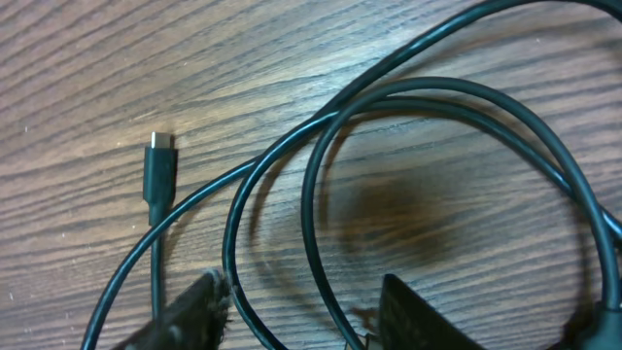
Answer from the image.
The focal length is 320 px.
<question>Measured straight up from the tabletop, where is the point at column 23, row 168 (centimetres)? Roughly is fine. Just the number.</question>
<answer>0</answer>
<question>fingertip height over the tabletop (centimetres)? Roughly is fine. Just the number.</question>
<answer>4</answer>
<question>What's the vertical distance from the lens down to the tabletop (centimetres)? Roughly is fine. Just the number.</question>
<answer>13</answer>
